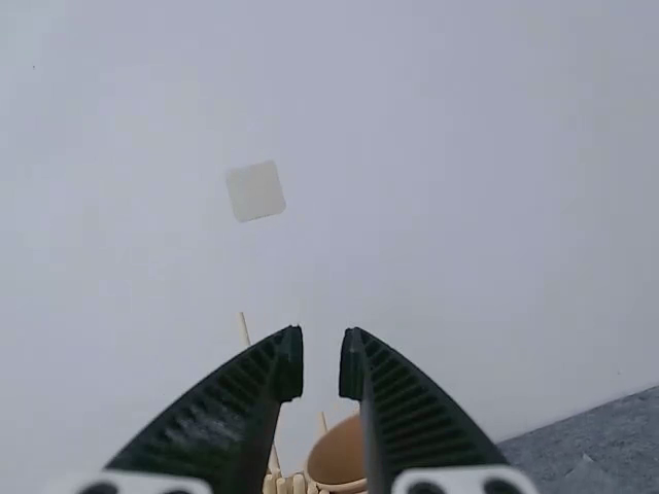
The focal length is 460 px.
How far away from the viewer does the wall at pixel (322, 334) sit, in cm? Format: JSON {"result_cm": 52.5}
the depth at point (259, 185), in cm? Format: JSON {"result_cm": 50.8}
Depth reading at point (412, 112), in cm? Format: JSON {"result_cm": 50.8}
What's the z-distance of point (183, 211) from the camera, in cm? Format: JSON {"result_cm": 50.8}
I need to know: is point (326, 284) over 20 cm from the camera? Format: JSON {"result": true}
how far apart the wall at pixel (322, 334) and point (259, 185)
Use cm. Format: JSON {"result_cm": 18.1}
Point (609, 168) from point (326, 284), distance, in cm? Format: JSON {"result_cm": 34.1}
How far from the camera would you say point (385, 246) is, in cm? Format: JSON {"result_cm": 52.0}
